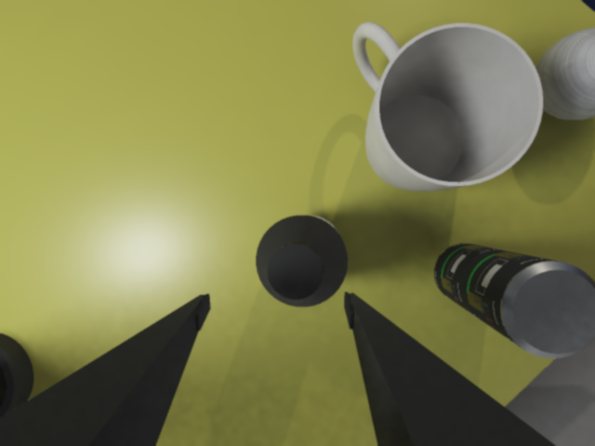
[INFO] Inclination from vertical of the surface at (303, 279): 90 degrees
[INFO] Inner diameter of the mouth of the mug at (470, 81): 0.092 m
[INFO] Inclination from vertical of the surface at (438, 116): 90 degrees
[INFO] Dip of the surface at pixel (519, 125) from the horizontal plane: 90 degrees
